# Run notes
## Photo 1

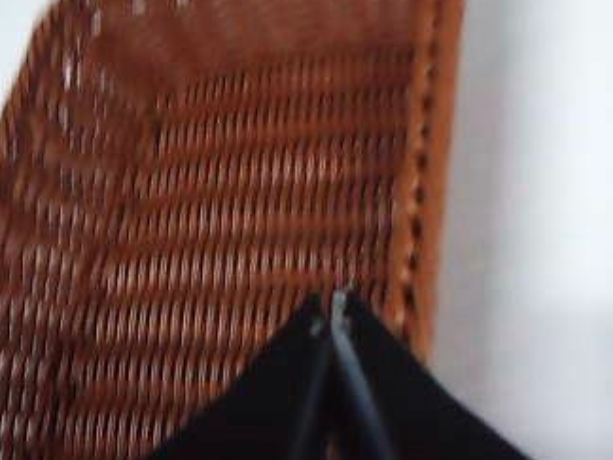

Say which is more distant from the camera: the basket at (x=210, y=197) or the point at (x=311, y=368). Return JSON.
{"value": "basket at (x=210, y=197)"}

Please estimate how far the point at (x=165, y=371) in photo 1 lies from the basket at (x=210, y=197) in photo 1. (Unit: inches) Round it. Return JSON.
{"value_in": 3}

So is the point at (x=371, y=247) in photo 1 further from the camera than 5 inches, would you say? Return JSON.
{"value": true}

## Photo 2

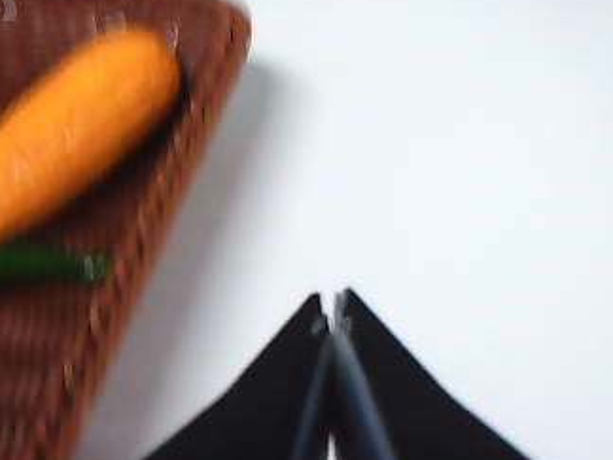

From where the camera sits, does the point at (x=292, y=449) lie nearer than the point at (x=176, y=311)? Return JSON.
{"value": true}

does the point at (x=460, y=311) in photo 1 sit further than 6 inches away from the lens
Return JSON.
{"value": true}

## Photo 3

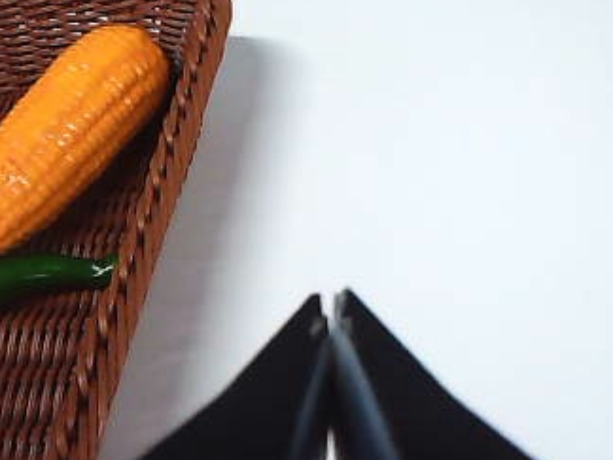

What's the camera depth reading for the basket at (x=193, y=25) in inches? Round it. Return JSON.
{"value_in": 15}

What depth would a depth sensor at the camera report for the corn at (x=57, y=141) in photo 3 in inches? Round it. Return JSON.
{"value_in": 14}

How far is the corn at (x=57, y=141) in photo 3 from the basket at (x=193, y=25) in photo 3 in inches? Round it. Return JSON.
{"value_in": 3}

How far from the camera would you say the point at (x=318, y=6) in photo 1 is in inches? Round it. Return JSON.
{"value_in": 13}

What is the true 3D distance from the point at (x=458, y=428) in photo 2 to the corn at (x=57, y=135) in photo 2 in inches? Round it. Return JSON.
{"value_in": 11}

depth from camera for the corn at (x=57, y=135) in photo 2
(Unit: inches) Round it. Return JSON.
{"value_in": 14}

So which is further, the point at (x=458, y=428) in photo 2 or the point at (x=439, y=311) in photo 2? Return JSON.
{"value": "point at (x=439, y=311) in photo 2"}

